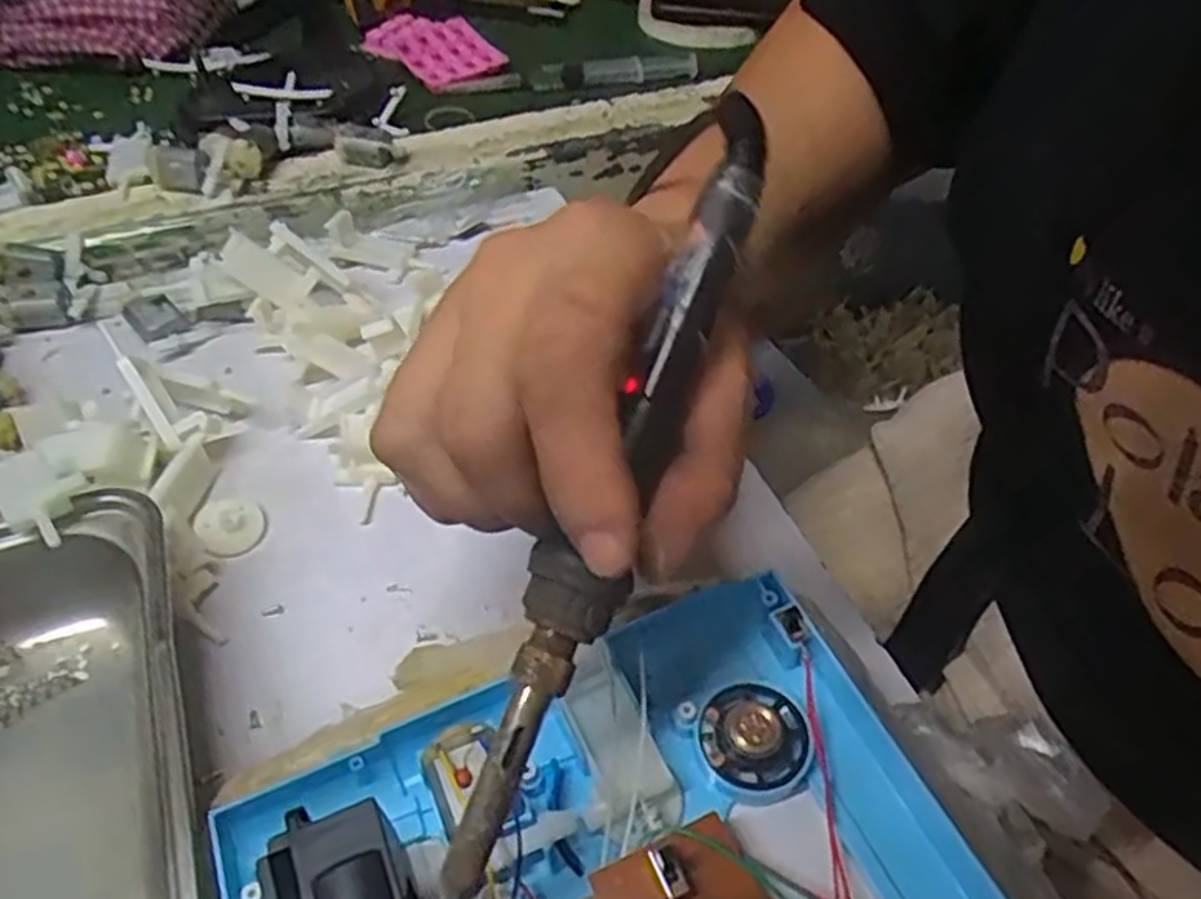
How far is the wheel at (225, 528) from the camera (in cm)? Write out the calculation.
Endpoints: (193, 528), (267, 528)
Actual size ≈ 2.7 cm
Size in the image = 267 − 193 = 74 px
Focal length ≈ 880 px
Depth = focal length × actual size ÷ size in the image = 880 × 2.7 ÷ 74 = 32.1 cm
